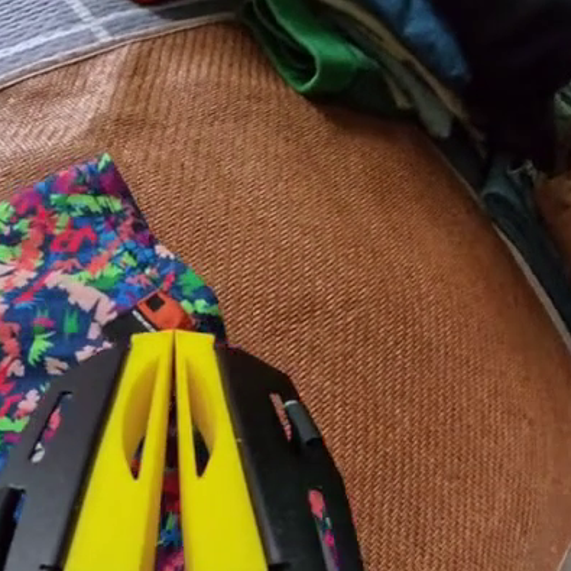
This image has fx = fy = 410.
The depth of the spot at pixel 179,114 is 375 millimeters.
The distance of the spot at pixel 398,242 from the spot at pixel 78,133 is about 327 millimeters.
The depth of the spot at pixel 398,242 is 427 millimeters.
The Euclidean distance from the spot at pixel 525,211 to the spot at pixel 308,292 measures 334 millimeters.
